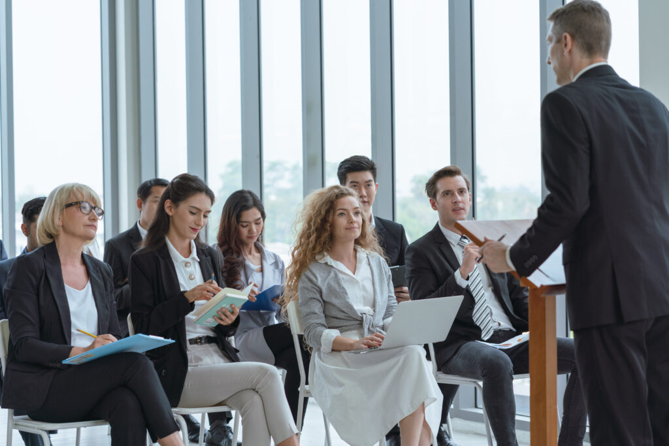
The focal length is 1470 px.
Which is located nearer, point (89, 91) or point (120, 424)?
point (120, 424)

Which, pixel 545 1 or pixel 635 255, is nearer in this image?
pixel 635 255

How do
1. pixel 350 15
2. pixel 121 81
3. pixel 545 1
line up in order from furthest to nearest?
pixel 121 81
pixel 350 15
pixel 545 1

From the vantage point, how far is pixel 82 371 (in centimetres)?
566

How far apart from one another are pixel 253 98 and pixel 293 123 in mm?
730

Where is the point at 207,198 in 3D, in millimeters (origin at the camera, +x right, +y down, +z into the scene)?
(-621, -121, 7187)

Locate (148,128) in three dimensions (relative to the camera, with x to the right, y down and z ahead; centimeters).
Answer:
(-187, -95, 1483)

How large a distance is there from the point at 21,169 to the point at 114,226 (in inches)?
47.9

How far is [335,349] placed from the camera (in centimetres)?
667

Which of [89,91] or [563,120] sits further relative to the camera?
[89,91]

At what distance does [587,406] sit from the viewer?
421 cm

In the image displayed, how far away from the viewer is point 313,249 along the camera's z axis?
7246mm

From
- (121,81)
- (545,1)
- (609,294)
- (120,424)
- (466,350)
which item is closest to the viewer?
(609,294)

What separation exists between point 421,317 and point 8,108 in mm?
9876

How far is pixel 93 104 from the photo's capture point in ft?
50.2

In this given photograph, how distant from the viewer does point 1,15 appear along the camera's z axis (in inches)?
594

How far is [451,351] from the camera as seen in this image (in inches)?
279

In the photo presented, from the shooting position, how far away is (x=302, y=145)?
11.5m

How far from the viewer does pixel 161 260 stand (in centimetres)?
682

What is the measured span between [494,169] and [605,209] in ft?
15.9

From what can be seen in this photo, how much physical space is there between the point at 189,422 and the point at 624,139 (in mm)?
5237

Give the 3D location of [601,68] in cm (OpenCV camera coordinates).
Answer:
(79, -46, 436)

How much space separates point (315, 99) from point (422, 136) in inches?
65.5
